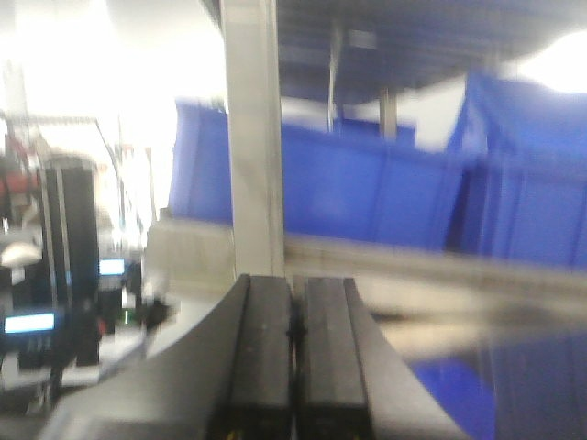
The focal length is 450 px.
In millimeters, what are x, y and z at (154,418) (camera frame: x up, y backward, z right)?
(-28, -59, -17)

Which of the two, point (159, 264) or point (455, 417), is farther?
point (159, 264)

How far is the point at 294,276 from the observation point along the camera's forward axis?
0.579 metres

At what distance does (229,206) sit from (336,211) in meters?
0.162

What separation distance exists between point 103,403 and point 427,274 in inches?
24.28

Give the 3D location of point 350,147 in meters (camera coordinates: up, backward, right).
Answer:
(0.077, -0.674, 0.099)

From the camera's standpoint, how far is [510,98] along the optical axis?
2.836ft

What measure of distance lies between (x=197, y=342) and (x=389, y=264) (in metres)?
0.576

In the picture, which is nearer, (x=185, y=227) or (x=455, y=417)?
(x=455, y=417)

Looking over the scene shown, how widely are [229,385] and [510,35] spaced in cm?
98.9

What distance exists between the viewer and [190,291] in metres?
0.634

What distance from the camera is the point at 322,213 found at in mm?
686

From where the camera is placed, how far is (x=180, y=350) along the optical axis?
8.0cm

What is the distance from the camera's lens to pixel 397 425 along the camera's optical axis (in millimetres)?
62

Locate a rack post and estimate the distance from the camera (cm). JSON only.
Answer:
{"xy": [251, 138], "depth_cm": 55.7}

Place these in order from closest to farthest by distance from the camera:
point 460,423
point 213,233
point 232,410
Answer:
1. point 232,410
2. point 460,423
3. point 213,233

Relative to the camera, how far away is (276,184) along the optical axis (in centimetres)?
57.4

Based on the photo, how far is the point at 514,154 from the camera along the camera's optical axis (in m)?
0.666
